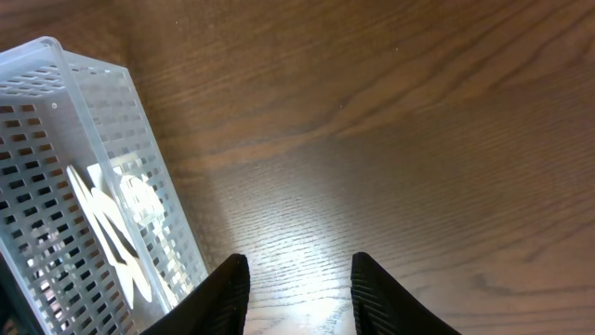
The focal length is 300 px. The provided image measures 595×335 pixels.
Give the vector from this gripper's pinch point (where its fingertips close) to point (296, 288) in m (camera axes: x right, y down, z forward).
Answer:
(0.002, 0.101, 0.239)

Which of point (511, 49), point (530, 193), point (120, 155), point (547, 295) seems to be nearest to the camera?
point (120, 155)

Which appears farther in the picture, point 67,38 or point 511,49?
point 67,38

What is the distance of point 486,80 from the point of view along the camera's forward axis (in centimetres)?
27.0

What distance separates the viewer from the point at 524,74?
0.27m

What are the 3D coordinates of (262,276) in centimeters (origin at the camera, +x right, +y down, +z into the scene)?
(-3.6, 12.3, 33.4)

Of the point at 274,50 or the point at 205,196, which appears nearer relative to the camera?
the point at 274,50

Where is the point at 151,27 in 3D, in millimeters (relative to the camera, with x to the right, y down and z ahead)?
(-136, -131, 284)

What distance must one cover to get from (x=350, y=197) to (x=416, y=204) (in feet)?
0.22

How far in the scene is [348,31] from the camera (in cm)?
27.1

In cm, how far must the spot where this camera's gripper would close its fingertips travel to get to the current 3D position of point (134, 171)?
20.9

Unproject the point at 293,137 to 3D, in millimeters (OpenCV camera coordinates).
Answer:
(-1, -28, 296)

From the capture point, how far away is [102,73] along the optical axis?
0.821 ft

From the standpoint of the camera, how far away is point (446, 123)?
28.2cm

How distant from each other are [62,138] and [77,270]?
13.6cm

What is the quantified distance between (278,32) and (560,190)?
306 millimetres

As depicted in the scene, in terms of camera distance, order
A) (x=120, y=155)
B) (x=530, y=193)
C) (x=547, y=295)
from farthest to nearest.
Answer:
(x=547, y=295) > (x=530, y=193) > (x=120, y=155)

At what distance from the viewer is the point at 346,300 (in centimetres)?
33.2

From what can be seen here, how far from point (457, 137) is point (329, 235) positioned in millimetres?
158

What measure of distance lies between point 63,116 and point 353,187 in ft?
1.00

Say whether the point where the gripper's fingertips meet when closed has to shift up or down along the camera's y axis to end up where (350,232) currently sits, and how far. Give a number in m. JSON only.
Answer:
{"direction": "down", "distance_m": 0.034}

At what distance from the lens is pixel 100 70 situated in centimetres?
24.9

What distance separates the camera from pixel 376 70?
0.28 meters

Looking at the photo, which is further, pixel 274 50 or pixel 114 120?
pixel 274 50

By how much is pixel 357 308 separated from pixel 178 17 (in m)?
0.29

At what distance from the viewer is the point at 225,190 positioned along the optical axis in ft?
1.03

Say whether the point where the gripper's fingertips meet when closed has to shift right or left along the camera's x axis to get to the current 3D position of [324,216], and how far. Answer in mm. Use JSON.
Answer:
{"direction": "right", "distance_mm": 31}
